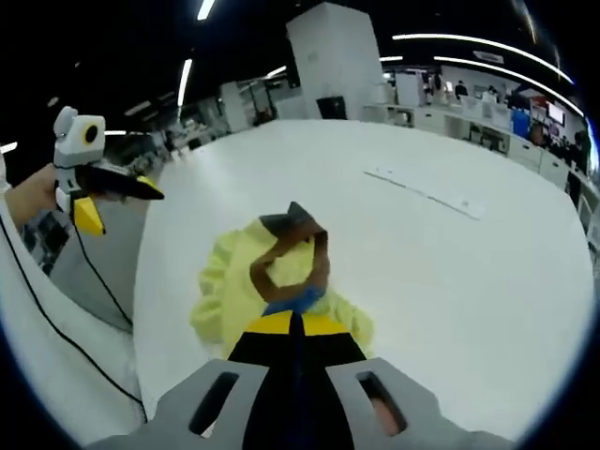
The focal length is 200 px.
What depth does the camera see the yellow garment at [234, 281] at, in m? 0.201 m
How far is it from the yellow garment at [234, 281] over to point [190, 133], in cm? 610.7 cm
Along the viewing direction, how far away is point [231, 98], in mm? 5114 mm
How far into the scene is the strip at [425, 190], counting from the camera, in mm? 343 mm
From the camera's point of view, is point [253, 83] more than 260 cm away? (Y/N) Y
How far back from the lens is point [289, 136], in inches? 38.8 in
